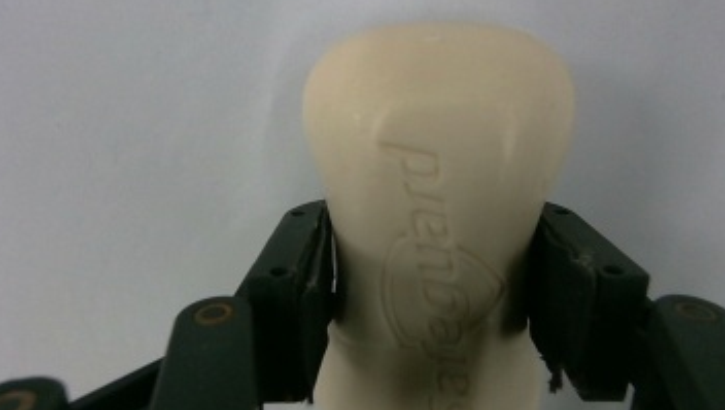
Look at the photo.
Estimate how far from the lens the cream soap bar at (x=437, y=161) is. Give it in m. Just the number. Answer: 0.076
